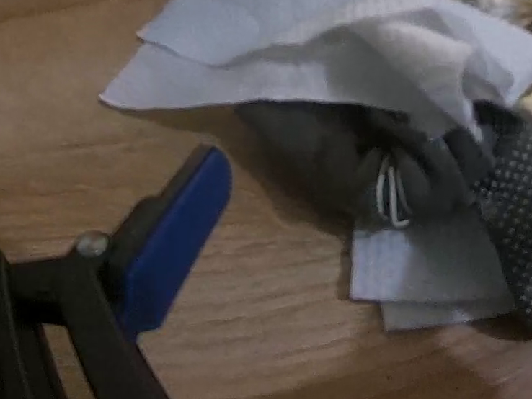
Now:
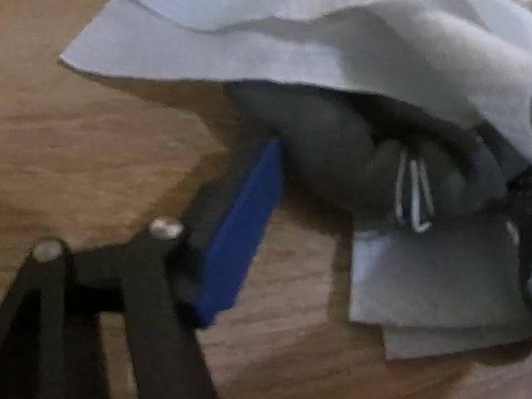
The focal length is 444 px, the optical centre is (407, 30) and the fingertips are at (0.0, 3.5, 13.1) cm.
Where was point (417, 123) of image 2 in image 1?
[390, 130]
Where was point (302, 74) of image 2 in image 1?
[298, 92]
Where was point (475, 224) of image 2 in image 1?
[456, 217]
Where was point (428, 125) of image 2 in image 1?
[399, 132]
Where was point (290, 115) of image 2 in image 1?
[288, 129]
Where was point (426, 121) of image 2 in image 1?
[397, 127]
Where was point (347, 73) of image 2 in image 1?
[333, 87]
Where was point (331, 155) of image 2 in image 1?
[325, 163]
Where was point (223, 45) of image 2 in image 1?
[236, 76]
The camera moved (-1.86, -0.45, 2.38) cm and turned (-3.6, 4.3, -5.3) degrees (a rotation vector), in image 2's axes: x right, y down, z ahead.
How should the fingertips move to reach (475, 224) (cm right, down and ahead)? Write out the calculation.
Same point in image 1: (456, 217)
Lens distortion: large, but it has little effect on this depth
Without the rotation = (456, 217) rotated by (3.6, -4.3, 5.3) degrees = (406, 186)
Shift in x = 406 - 475 = -69 px
Pixels from centre = 406 - 407 = -1 px
Depth = (focal length * move right - pixels from centre * move ahead) / shift = (444 * (-1.86) - (-1) * 2.38) / (-69) = (-825.84 - (-2.38)) / (-69) = -823.46 / (-69) = 11.9 cm
Right of the camera: about 2.0 cm
Down from the camera: about 5.6 cm
From the fingertips = (right, down, depth) - fingertips = (2.0, 5.6, 11.9) - (0.0, 3.5, 13.1) = (2.0, 2.1, -1.2) cm
Would the fingertips close on that exact spot? maybe
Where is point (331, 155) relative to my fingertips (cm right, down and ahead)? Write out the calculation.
Same point in image 1: (325, 163)
Lens distortion: small
Without the rotation = (325, 163) rotated by (3.6, -4.3, 5.3) degrees = (281, 126)
Shift in x = 281 - 331 = -50 px
Pixels from centre = 281 - 407 = -126 px
Depth = (focal length * move right - pixels from centre * move ahead) / shift = (444 * (-1.86) - (-126) * 2.38) / (-50) = (-825.84 - (-299.88)) / (-50) = -525.96 / (-50) = 10.5 cm
Right of the camera = (x - centre x) * depth / focal length = (331 - 407) * 10.5 / 444 = -1.8 cm
Down from the camera = (y - centre y) * depth / focal length = (155 - 30) * 10.5 / 444 = 3.0 cm
From the fingertips = (right, down, depth) - fingertips = (-1.8, 3.0, 10.5) - (0.0, 3.5, 13.1) = (-1.8, -0.5, -2.6) cm
Would the fingertips close on that exact spot? maybe
